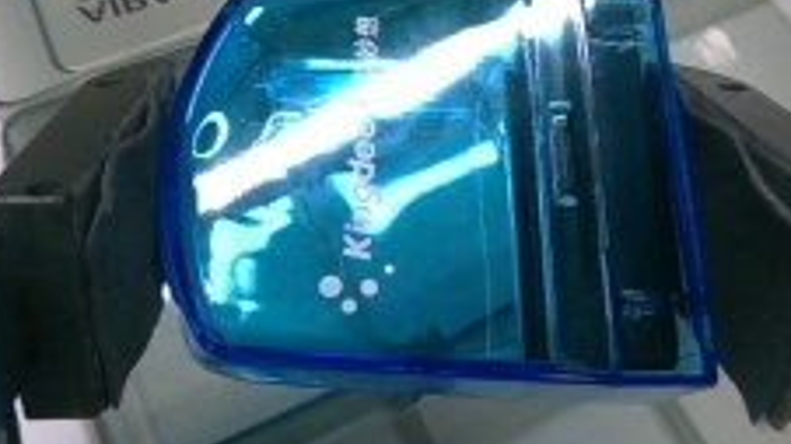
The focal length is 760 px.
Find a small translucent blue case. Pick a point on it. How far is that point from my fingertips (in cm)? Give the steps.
Where the fingertips would meet: at (390, 113), depth: about 10.8 cm
Small translucent blue case: at (432, 228), depth: about 8.6 cm
Forward = object depth - fingertip depth = 8.6 - 10.8 = -2.2 cm
Right of the fingertips: about 0.4 cm
Down from the fingertips: about 1.4 cm
Total distance = sqrt(forward^2 + right^2 + down^2) = sqrt((-2.2)^2 + 0.4^2 + 1.4^2) = 2.6 cm
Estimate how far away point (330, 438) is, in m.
0.145
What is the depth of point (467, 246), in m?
0.085
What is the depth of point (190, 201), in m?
0.090
